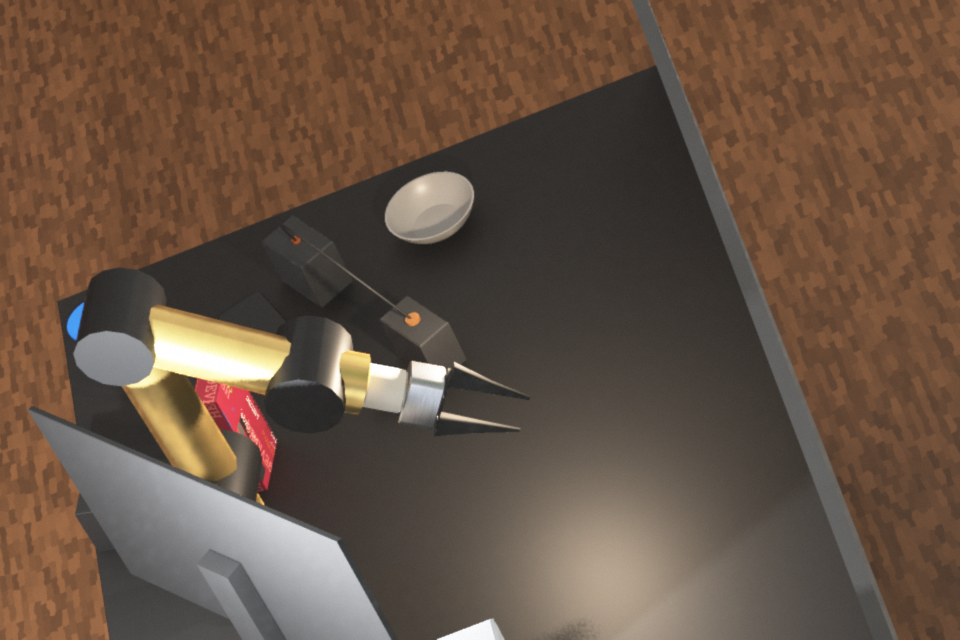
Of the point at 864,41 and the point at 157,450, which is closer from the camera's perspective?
the point at 157,450

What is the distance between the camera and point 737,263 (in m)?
4.230

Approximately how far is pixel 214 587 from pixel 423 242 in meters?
0.809

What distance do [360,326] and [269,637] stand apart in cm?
68.8

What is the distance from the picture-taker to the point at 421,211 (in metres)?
5.001

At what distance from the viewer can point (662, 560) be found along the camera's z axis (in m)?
4.402

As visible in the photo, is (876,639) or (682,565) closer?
(876,639)

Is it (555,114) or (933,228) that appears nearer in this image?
(555,114)

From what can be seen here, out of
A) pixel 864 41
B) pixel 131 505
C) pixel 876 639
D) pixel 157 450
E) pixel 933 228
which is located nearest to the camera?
pixel 876 639

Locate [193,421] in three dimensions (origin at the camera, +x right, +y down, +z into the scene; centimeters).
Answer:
(-36.3, 12.9, 436.8)

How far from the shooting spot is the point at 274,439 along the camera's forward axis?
477.3 cm

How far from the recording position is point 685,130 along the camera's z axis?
14.520 feet

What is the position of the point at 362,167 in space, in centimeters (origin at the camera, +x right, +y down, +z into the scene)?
(-22.3, -28.9, 653.0)

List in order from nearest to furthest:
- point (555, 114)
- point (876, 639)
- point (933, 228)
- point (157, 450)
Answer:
point (876, 639) → point (157, 450) → point (555, 114) → point (933, 228)

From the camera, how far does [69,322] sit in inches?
200.44

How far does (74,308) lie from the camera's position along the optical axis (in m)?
5.115

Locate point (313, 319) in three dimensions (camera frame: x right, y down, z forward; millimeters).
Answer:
(-208, -1, 4301)

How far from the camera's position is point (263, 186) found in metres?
6.587

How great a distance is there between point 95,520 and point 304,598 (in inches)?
23.32

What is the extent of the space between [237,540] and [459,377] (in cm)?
35.0

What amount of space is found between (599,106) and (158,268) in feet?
2.289

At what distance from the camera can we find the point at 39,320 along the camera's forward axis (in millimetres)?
6534

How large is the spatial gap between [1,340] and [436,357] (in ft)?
6.538
